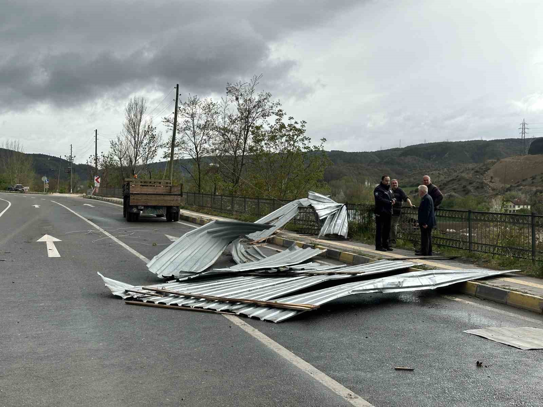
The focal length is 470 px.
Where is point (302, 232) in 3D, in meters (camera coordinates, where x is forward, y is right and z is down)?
(15.64, 1.03, 0.96)

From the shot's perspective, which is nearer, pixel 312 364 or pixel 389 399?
pixel 389 399

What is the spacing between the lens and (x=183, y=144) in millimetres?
33594

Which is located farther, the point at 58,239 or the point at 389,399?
the point at 58,239

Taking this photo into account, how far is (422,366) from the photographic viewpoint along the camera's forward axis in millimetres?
4145

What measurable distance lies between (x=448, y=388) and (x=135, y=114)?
53.2 meters

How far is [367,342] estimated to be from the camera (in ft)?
15.8

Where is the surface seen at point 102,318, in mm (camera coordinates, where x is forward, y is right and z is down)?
(5602, -2026, 1376)

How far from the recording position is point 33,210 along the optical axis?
27703 mm

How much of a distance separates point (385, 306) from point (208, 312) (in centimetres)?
242

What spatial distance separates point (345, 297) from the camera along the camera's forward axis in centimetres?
686

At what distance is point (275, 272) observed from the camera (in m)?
8.10

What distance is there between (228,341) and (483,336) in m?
2.75

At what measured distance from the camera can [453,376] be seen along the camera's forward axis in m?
3.92

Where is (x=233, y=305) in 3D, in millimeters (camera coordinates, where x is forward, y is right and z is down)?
(6160, -498, 1343)

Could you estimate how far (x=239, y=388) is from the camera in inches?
142

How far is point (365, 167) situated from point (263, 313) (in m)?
67.0

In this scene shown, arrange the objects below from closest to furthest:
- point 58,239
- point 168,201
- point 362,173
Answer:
point 58,239, point 168,201, point 362,173

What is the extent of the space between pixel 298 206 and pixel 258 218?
641 centimetres

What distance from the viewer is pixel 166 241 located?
13.6m

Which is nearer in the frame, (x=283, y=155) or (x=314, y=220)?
(x=314, y=220)

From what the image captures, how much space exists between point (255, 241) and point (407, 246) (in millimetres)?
4201

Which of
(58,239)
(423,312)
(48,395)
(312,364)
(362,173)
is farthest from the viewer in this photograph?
(362,173)
